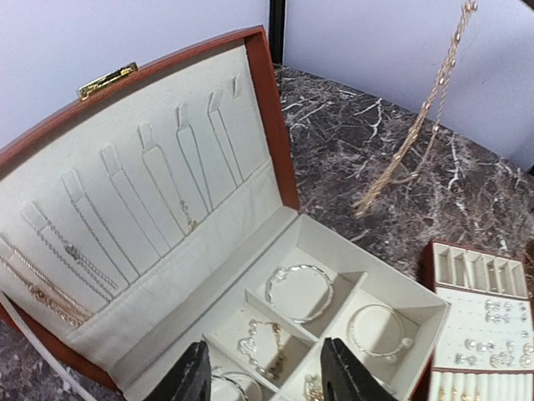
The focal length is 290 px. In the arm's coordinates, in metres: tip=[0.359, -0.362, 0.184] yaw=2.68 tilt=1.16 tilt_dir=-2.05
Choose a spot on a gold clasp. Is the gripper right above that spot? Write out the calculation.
Gold clasp: at (104, 81)
Where the gripper would land: (262, 389)
Offset right in the image ≈ -0.074 m
Offset up in the image ≈ 0.095 m
Image right, in the arm's axes = (cos(yaw), sin(yaw)) = (cos(2.68), sin(2.68)) = (-0.895, 0.445)
Image up, in the arm's axes = (-sin(yaw), cos(yaw)) = (-0.445, -0.895)
Move = offset right * image right + offset up * image up = -0.074 * (-0.895, 0.445) + 0.095 * (-0.445, -0.895) = (0.024, -0.118) m
Goal = tip + move = (0.359, -0.362) + (0.024, -0.118) = (0.383, -0.480) m
Distance to move = sqrt(0.024^2 + (-0.118)^2) = 0.120 m
Lined up (within 0.02 m)? 0.120 >= 0.02, so no
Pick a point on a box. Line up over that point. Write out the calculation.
Box: at (148, 200)
Where the gripper would land: (262, 389)
Offset right in the image ≈ -0.070 m
Offset up in the image ≈ 0.094 m
Image right, in the arm's axes = (cos(yaw), sin(yaw)) = (cos(2.68), sin(2.68)) = (-0.895, 0.445)
Image up, in the arm's axes = (-sin(yaw), cos(yaw)) = (-0.445, -0.895)
Move = offset right * image right + offset up * image up = -0.070 * (-0.895, 0.445) + 0.094 * (-0.445, -0.895) = (0.021, -0.115) m
Goal = tip + move = (0.359, -0.362) + (0.021, -0.115) = (0.380, -0.477) m
Distance to move = sqrt(0.021^2 + (-0.115)^2) = 0.117 m
Lined up before the move (within 0.02 m)? 0.117 >= 0.02, so no
